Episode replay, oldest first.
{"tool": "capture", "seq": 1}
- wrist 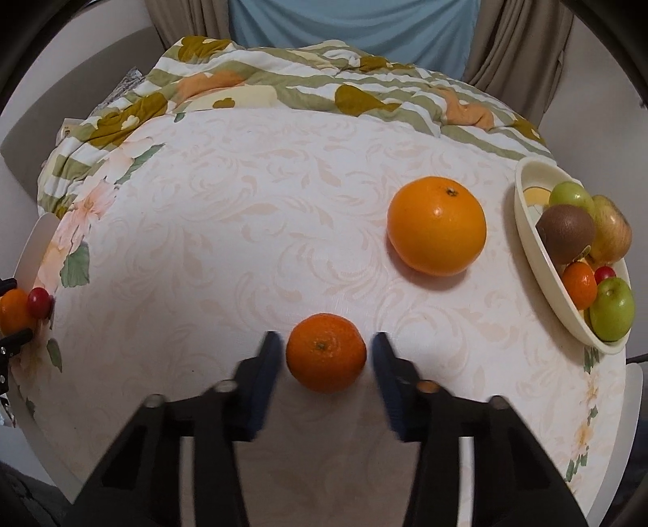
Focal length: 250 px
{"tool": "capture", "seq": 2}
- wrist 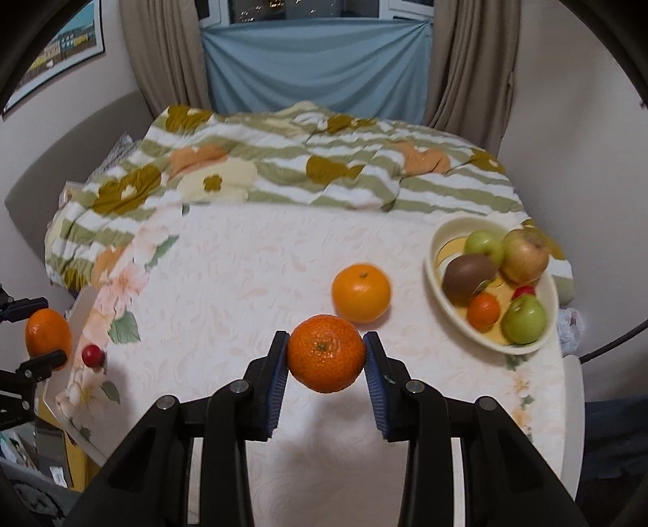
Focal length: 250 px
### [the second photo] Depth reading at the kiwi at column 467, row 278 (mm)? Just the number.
221

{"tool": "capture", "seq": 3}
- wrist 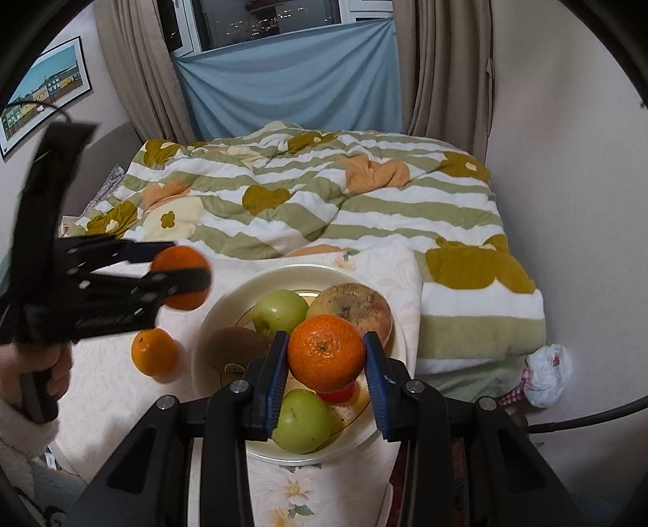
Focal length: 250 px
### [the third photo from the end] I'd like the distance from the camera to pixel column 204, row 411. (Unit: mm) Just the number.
62

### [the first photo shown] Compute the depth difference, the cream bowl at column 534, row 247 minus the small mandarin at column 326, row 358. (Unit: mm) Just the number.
26

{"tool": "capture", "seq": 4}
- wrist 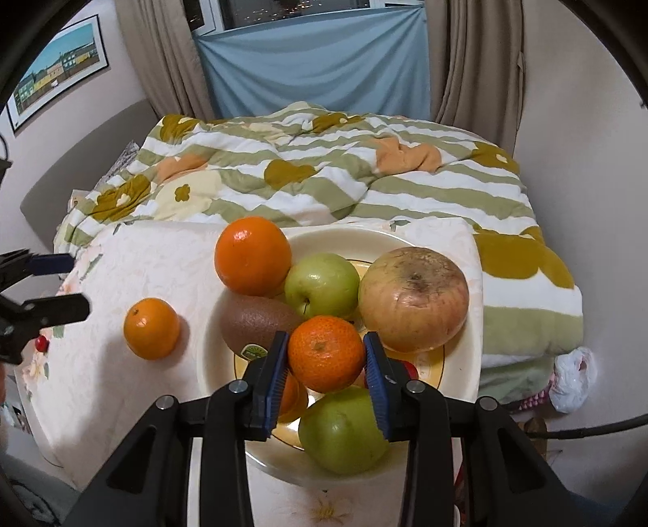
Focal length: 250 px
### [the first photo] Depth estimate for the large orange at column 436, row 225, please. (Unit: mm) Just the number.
108

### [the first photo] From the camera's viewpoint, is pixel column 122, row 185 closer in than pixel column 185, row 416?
nope

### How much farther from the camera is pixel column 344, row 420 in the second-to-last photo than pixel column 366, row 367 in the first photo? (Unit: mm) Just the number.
69

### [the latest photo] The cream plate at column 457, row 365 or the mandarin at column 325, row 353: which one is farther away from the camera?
cream plate

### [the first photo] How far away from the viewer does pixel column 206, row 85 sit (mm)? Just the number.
558

